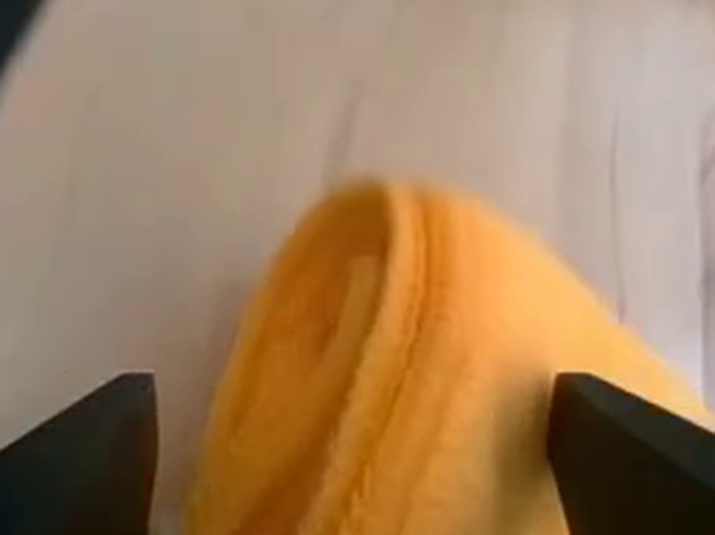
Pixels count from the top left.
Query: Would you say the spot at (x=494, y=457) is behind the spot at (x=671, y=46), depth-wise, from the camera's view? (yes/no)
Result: No.
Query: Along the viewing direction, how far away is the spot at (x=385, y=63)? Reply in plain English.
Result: About 6.7 inches.
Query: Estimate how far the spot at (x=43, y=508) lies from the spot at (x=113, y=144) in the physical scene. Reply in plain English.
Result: It comes to 2.8 inches.
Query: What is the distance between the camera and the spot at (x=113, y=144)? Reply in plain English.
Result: About 5.1 inches.
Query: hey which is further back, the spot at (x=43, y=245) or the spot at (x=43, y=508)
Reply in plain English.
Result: I think the spot at (x=43, y=245).
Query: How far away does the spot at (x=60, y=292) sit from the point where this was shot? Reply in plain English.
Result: The camera is 4.6 inches from the spot at (x=60, y=292).
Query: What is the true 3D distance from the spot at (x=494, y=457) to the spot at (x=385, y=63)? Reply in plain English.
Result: roughly 3.6 inches
